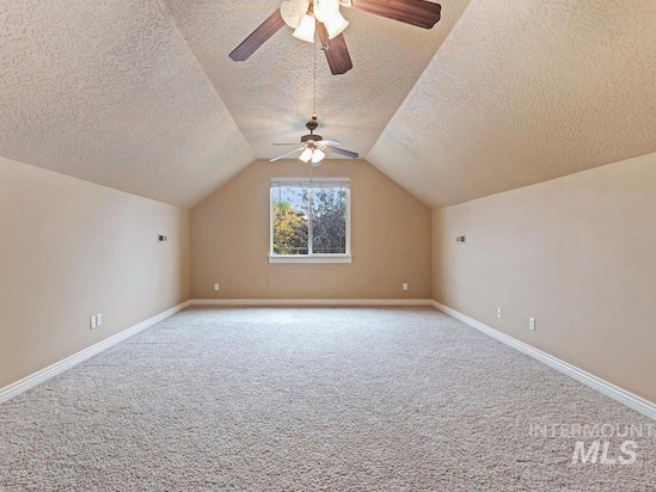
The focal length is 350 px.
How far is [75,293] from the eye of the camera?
3.11m

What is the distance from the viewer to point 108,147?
299 cm

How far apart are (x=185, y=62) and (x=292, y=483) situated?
286 cm

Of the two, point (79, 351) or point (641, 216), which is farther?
point (79, 351)

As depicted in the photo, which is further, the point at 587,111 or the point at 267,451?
the point at 587,111

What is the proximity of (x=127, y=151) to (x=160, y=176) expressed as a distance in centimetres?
92

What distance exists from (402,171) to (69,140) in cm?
422

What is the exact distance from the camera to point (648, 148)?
2.33 metres

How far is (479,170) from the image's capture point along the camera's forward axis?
391cm

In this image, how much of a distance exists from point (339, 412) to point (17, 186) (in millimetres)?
2887

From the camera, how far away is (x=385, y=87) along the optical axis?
10.6 ft

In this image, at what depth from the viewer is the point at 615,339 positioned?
8.51ft

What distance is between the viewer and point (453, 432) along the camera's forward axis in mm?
2071

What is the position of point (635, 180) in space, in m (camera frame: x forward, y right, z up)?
(2.47, 2.06, 0.44)

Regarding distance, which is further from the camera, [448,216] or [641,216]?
[448,216]

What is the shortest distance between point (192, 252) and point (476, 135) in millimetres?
4754

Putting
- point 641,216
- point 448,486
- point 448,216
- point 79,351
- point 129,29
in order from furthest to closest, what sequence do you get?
point 448,216 → point 79,351 → point 641,216 → point 129,29 → point 448,486

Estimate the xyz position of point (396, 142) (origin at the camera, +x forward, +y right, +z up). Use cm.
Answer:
(457, 87, 134)

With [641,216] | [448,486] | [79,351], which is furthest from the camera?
[79,351]

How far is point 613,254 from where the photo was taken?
103 inches

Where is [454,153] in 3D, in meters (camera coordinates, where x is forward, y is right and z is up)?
(3.92, 1.38, 1.02)

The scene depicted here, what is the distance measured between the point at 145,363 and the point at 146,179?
6.95 ft

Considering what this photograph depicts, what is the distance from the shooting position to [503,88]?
260 centimetres
